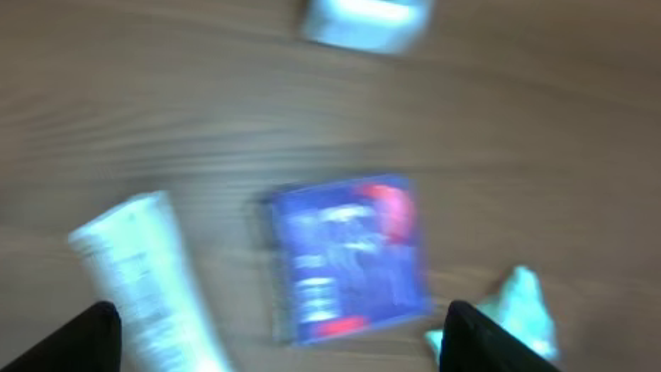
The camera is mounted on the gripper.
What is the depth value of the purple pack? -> 383 millimetres
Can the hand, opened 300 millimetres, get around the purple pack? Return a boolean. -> True
